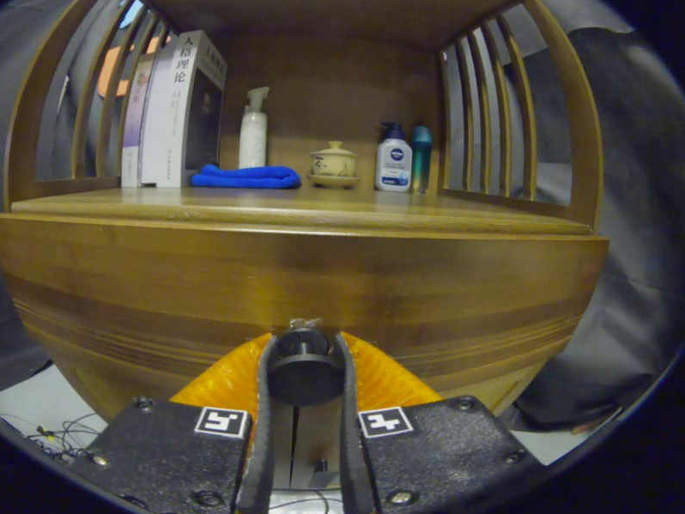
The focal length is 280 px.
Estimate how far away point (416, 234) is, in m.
0.138
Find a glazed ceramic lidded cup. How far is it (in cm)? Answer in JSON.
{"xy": [334, 163], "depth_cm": 40.2}
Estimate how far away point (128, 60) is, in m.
0.265
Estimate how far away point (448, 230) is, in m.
0.141
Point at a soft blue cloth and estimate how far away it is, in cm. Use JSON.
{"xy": [245, 177], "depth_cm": 34.3}
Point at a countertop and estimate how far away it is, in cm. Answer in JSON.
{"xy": [304, 211], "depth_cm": 14.3}
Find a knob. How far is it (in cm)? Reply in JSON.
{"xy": [304, 365], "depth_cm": 10.2}
